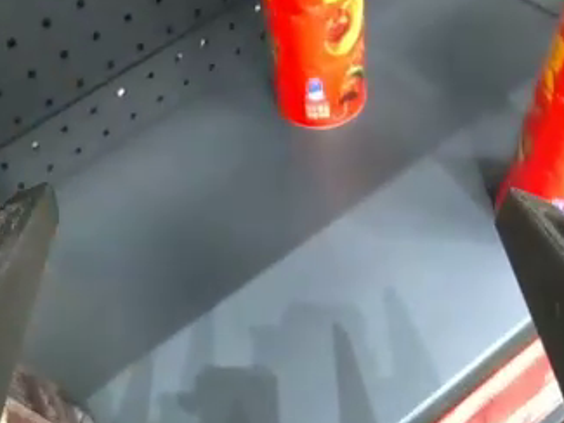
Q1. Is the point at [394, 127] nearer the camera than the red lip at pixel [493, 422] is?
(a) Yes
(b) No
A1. b

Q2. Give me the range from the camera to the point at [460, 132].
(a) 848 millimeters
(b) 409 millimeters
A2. b

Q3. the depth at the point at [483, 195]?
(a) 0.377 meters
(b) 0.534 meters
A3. a

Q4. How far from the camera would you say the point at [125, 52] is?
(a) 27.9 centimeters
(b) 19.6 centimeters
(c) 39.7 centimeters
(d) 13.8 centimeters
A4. c

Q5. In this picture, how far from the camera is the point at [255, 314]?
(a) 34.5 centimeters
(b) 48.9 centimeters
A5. a

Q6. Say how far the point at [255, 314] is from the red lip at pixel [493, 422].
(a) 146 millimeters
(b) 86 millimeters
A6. a

